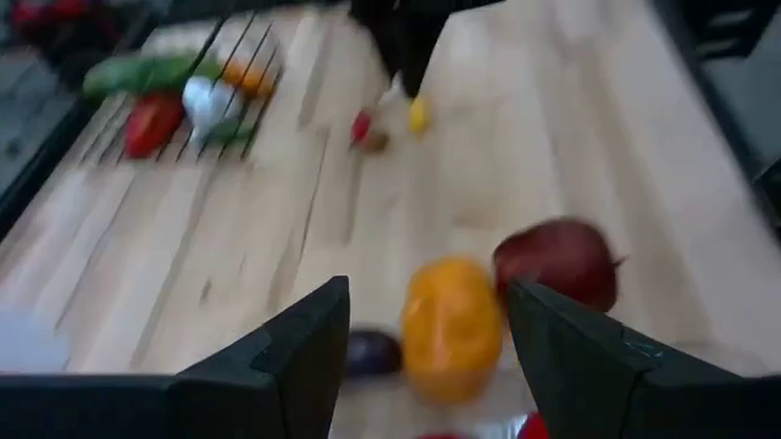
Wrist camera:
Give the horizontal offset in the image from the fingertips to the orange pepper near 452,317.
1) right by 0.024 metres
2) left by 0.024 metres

1)

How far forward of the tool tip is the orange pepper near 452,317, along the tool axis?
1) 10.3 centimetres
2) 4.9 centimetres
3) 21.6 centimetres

1)

